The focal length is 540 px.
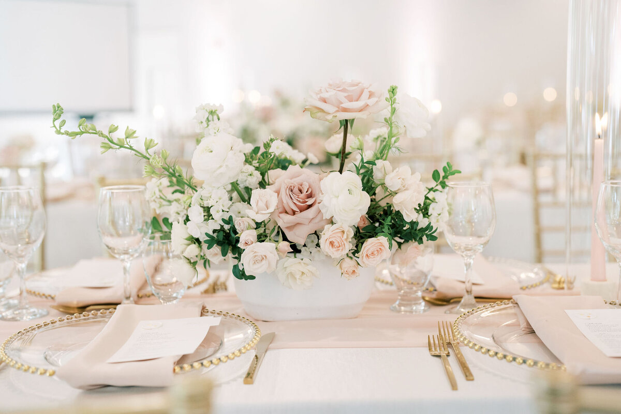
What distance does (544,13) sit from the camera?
18.8ft

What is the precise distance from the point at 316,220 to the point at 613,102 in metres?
0.66

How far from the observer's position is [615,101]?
1.03 m

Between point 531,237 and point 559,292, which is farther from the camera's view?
point 531,237

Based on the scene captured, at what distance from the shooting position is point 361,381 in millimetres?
637

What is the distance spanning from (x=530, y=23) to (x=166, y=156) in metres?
5.85

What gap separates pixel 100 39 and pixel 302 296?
6068mm

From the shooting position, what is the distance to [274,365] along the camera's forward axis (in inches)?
27.4

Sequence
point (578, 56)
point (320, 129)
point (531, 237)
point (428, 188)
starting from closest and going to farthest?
point (428, 188) < point (578, 56) < point (531, 237) < point (320, 129)

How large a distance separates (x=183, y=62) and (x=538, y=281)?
5.85 meters

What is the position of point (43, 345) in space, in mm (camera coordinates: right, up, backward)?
(-363, -188, -731)

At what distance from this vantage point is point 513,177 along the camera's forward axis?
325 cm

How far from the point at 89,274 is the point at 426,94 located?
537 cm

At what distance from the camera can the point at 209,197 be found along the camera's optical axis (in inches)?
32.5

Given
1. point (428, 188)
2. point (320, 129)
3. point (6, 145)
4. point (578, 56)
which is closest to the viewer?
point (428, 188)

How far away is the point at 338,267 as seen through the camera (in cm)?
82

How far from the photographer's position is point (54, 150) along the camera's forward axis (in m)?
5.68

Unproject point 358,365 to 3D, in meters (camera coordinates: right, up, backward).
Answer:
(0.06, -0.20, -0.68)

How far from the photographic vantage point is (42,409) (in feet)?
1.42

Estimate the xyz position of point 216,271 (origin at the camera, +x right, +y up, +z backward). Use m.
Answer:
(-0.22, -0.15, -1.25)

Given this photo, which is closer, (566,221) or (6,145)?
(566,221)

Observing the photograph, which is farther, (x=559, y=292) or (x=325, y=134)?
(x=325, y=134)

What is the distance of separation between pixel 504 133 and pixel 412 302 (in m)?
5.04
